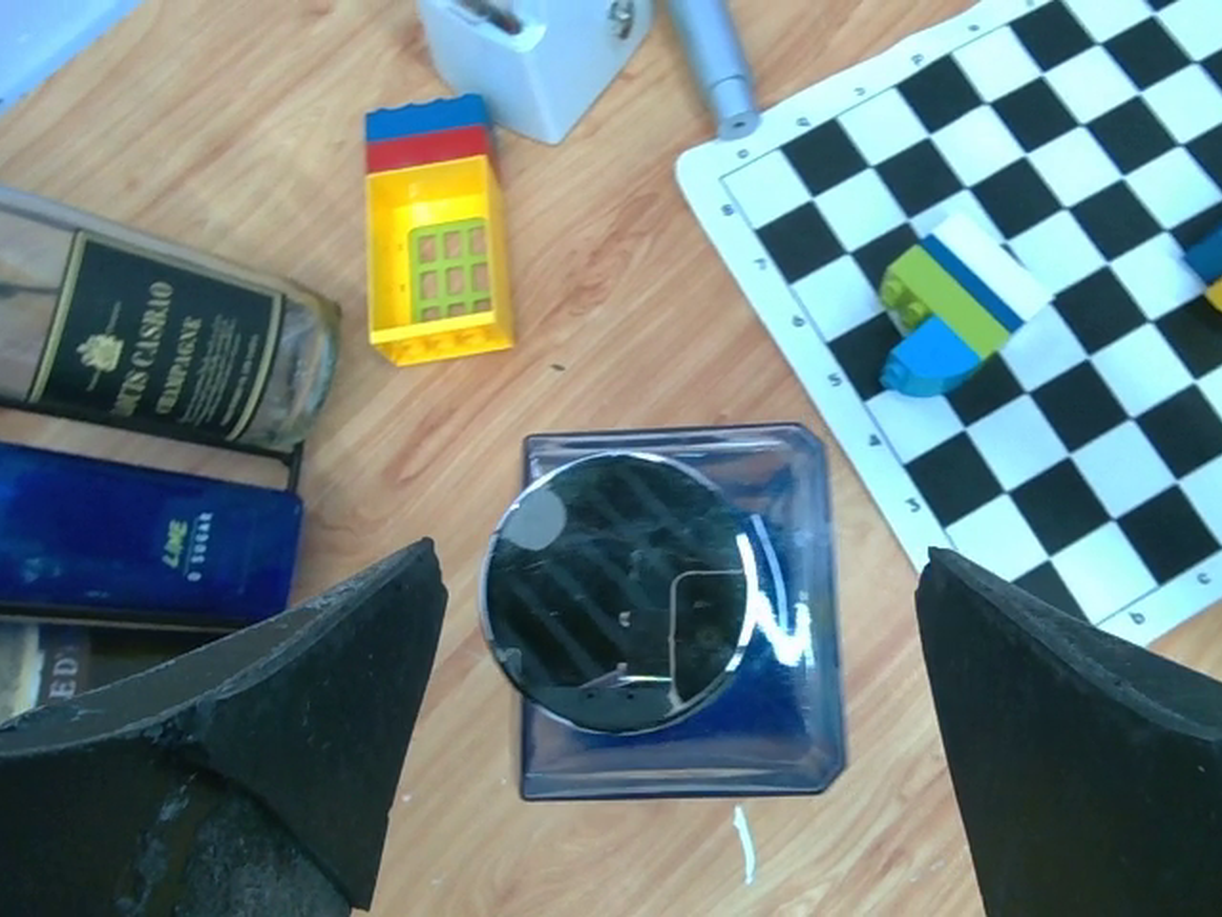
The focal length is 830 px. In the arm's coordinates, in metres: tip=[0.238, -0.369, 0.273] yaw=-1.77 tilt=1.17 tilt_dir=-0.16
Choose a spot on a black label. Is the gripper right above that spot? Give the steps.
Black label: pixel (163, 339)
Going straight down, the gripper lands at: (721, 647)
Offset right in the picture ≈ -0.227 m
Offset up in the picture ≈ 0.116 m
Picture right, in the arm's axes = (cos(yaw), sin(yaw)) = (cos(-1.77), sin(-1.77)) = (-0.198, -0.980)
Picture up, in the arm's axes = (-sin(yaw), cos(yaw)) = (0.980, -0.198)
Move = offset right * picture right + offset up * picture up = -0.227 * (-0.198, -0.980) + 0.116 * (0.980, -0.198) = (0.159, 0.199) m
Target = tip + move = (0.238, -0.369) + (0.159, 0.199) = (0.397, -0.170) m
Distance to move = sqrt(0.159^2 + 0.199^2) = 0.255 m
Lined up (within 0.02 m)? 0.255 >= 0.02, so no
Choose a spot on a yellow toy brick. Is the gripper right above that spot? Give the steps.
Yellow toy brick: pixel (438, 256)
Going straight down, the gripper lands at: (721, 647)
Offset right in the picture ≈ -0.153 m
Offset up in the picture ≈ 0.207 m
Picture right, in the arm's axes = (cos(yaw), sin(yaw)) = (cos(-1.77), sin(-1.77)) = (-0.198, -0.980)
Picture up, in the arm's axes = (-sin(yaw), cos(yaw)) = (0.980, -0.198)
Move = offset right * picture right + offset up * picture up = -0.153 * (-0.198, -0.980) + 0.207 * (0.980, -0.198) = (0.233, 0.109) m
Target = tip + move = (0.238, -0.369) + (0.233, 0.109) = (0.471, -0.260) m
Distance to move = sqrt(0.233^2 + 0.109^2) = 0.257 m
Lined up (within 0.02 m)? 0.257 >= 0.02, so no
